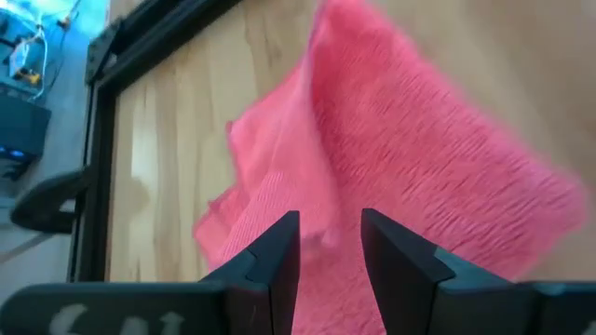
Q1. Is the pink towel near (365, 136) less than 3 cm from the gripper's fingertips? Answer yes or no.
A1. No

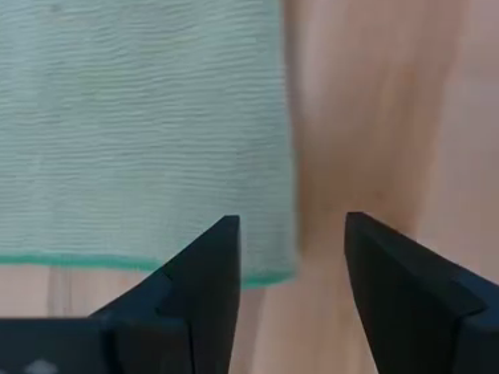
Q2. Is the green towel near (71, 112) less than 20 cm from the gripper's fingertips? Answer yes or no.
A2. Yes

